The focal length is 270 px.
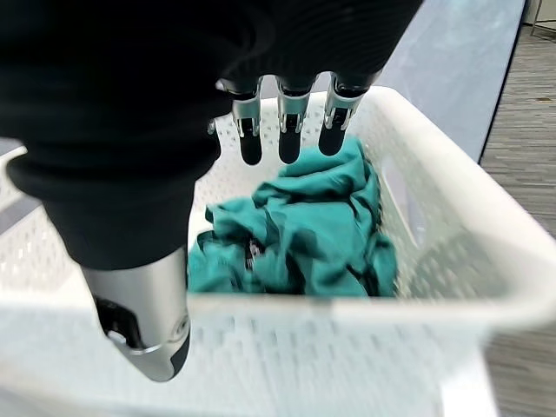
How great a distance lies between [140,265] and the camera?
6.7cm

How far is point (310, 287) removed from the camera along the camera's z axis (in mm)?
195

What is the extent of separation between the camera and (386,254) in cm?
21.3

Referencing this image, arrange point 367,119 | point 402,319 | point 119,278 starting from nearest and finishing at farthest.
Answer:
point 119,278, point 402,319, point 367,119

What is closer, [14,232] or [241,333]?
[241,333]

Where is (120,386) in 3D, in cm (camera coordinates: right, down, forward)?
(-8.5, 9.7, 16.1)

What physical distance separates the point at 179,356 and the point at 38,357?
0.129m

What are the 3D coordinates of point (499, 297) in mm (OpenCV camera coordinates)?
(98, 32, 113)

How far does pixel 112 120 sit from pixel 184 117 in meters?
0.013

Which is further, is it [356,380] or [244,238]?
[244,238]

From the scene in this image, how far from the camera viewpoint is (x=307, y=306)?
10.3cm

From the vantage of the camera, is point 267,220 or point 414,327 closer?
point 414,327

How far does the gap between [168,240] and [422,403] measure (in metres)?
0.152

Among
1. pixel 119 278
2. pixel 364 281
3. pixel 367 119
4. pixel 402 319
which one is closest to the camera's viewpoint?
pixel 119 278

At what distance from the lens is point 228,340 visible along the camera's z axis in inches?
4.31

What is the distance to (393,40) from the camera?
70mm

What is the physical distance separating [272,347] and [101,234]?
77 mm

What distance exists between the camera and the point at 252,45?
60 mm

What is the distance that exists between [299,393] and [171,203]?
0.388 feet

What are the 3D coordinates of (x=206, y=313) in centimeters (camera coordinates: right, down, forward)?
(-2.3, 3.6, 10.5)

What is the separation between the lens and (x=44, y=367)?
6.39 inches

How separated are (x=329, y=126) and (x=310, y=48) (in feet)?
0.245

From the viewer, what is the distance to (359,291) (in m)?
0.194
